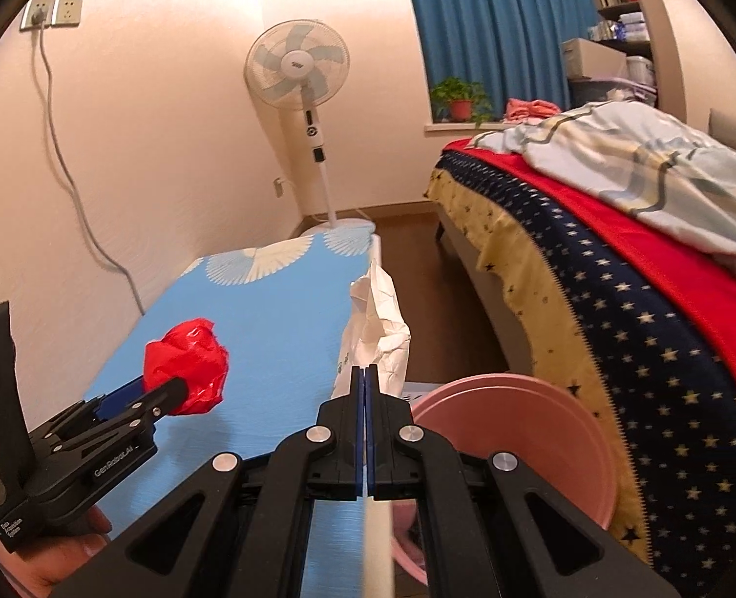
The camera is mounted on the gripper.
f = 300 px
Guess how far the surface at (245, 294) is from the lens. I need it in cm.
Answer: Somewhere near 49.8 centimetres.
Which lies at the greater depth: the surface at (411, 64) or the surface at (115, 358)?
Answer: The surface at (411, 64) is further away.
What's the z-distance of the surface at (589, 268) from the camera (cm)?
Answer: I'd say 23.9 centimetres.
Estimate the camera's range to the surface at (387, 46). I need it in cm.
Answer: About 110.1 centimetres from the camera.
Camera-to-surface at (466, 68) range (cm)?
Answer: Depth: 158.2 centimetres.
How much distance separates the camera from the surface at (436, 282) (cm)?
Answer: 108.9 centimetres from the camera.
